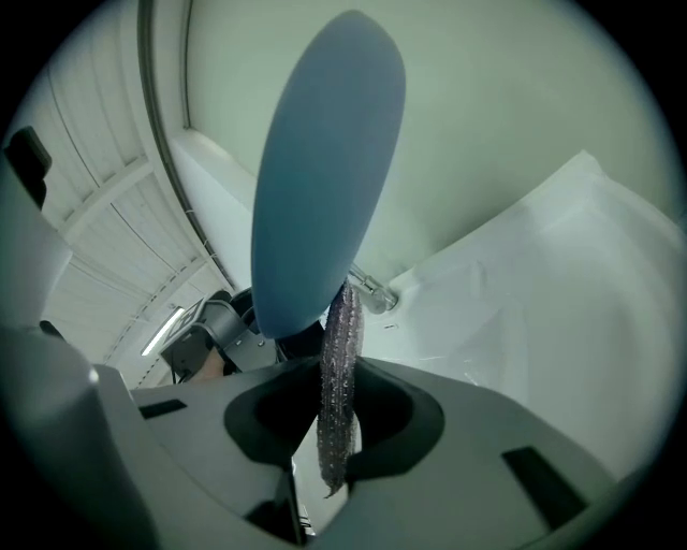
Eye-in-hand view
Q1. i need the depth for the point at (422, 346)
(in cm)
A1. 34.1

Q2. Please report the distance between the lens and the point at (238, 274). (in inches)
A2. 75.9

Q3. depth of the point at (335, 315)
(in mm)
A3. 98

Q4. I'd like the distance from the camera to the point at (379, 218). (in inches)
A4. 19.9

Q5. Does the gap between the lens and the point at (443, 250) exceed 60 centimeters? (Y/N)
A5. N

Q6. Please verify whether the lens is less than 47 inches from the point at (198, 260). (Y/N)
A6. N

